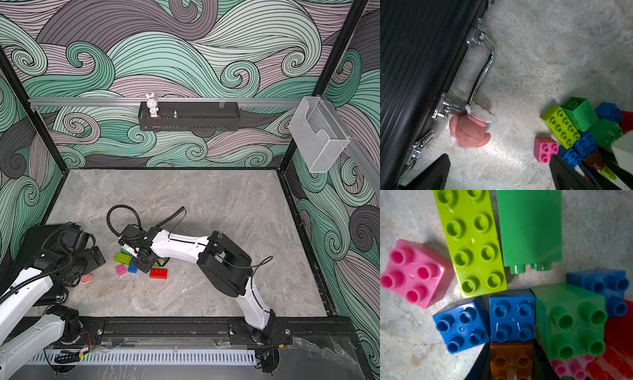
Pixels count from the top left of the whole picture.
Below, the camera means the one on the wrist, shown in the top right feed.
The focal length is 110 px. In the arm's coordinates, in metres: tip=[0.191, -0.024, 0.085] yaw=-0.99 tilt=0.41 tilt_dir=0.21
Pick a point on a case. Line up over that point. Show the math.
Case: pixel (399, 73)
Spot straight below the gripper: (491, 126)
Gap right in the picture: about -0.085 m
Gap up in the picture: about 0.070 m
Picture right, in the arm's axes = (cos(yaw), sin(yaw)) = (cos(-0.99), sin(-0.99)) = (0.549, -0.836)
Picture up, in the arm's axes = (-sin(yaw), cos(yaw)) = (0.836, 0.549)
Move = gap right * picture right + gap up * picture up = -0.085 * (0.549, -0.836) + 0.070 * (0.836, 0.549) = (0.012, 0.109) m
Goal = tip + move = (0.191, -0.024) + (0.012, 0.109) = (0.203, 0.085) m
Length of the move = sqrt(0.012^2 + 0.109^2) = 0.110 m
Lined up before moving (within 0.02 m)? 0.110 >= 0.02, so no
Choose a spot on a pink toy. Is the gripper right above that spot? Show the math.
Pink toy: pixel (469, 132)
Spot straight below the gripper: (491, 126)
Gap right in the picture: about -0.031 m
Gap up in the picture: about 0.007 m, ignoring height (the point only appears below the landing spot because of the viewpoint)
Picture right, in the arm's axes = (cos(yaw), sin(yaw)) = (cos(-0.99), sin(-0.99)) = (0.549, -0.836)
Picture up, in the arm's axes = (-sin(yaw), cos(yaw)) = (0.836, 0.549)
Move = gap right * picture right + gap up * picture up = -0.031 * (0.549, -0.836) + 0.007 * (0.836, 0.549) = (-0.011, 0.030) m
Goal = tip + move = (0.191, -0.024) + (-0.011, 0.030) = (0.180, 0.006) m
Length of the move = sqrt((-0.011)^2 + 0.030^2) = 0.032 m
Lined up (within 0.02 m)? 0.032 >= 0.02, so no
